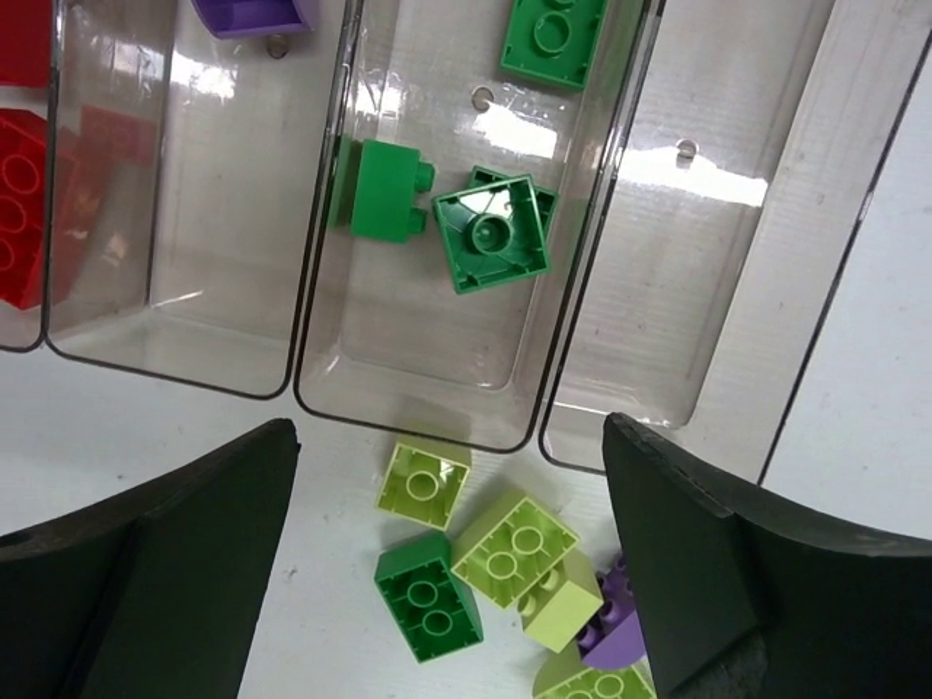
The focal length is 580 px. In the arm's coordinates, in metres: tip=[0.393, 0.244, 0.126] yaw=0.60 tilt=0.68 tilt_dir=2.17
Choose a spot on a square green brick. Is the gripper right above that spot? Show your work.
Square green brick: at (423, 487)
Spot straight below the gripper: (455, 357)
Offset right in the picture ≈ -0.014 m
Offset up in the picture ≈ -0.052 m
Picture right, in the arm's axes = (cos(yaw), sin(yaw)) = (cos(0.60), sin(0.60)) = (0.825, 0.565)
Picture up, in the arm's axes = (-sin(yaw), cos(yaw)) = (-0.565, 0.825)
Move = offset right · picture right + offset up · picture up = -0.014 · (0.825, 0.565) + (-0.052) · (-0.565, 0.825) = (0.018, -0.051) m
Target = tip + move = (0.393, 0.244) + (0.018, -0.051) = (0.411, 0.193) m
Distance to move = √(0.018² + (-0.051)²) = 0.054 m
Lined up (within 0.02 m)? 0.054 ≥ 0.02, so no
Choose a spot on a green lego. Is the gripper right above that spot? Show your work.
Green lego: at (506, 552)
Spot straight below the gripper: (455, 357)
Offset right in the picture ≈ 0.020 m
Offset up in the picture ≈ -0.081 m
Picture right, in the arm's axes = (cos(yaw), sin(yaw)) = (cos(0.60), sin(0.60)) = (0.825, 0.565)
Picture up, in the arm's axes = (-sin(yaw), cos(yaw)) = (-0.565, 0.825)
Move = offset right · picture right + offset up · picture up = 0.020 · (0.825, 0.565) + (-0.081) · (-0.565, 0.825) = (0.062, -0.056) m
Target = tip + move = (0.393, 0.244) + (0.062, -0.056) = (0.455, 0.188) m
Distance to move = √(0.062² + (-0.056)²) = 0.084 m
Lined up (within 0.02 m)? 0.084 ≥ 0.02, so no
